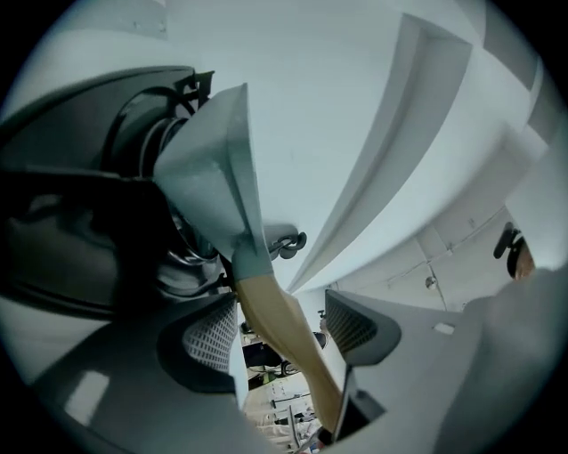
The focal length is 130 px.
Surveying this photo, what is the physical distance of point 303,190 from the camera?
1.914 feet

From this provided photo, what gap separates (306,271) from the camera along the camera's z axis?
2076 millimetres

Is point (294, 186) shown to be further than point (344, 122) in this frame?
Yes

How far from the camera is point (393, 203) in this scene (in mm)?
550

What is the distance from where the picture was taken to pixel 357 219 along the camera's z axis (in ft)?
2.578

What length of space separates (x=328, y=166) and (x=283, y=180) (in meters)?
0.193

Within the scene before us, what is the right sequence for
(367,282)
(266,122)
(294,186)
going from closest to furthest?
1. (266,122)
2. (294,186)
3. (367,282)

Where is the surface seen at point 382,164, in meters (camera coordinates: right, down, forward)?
(0.465, -0.297, 0.519)

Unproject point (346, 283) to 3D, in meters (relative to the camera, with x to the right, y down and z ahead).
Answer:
(1.913, 1.726, 3.709)

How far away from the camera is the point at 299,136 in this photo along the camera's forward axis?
374 mm

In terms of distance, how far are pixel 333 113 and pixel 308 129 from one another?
93mm

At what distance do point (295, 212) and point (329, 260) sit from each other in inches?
30.58

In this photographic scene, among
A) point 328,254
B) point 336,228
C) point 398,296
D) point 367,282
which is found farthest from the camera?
point 367,282

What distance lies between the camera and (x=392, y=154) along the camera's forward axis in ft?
1.484

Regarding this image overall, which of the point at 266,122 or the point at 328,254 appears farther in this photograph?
the point at 328,254

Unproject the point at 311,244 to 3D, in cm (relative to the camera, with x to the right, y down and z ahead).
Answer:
(24.3, 15.6, 118.1)

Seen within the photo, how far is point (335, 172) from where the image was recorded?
0.534m

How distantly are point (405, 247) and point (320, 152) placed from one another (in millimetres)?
2480

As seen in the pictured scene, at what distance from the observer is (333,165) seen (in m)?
0.499

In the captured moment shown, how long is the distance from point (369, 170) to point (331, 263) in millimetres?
964

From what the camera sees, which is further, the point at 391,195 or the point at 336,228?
the point at 336,228

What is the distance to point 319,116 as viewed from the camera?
32.6cm

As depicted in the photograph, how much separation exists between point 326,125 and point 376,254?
191.2 centimetres
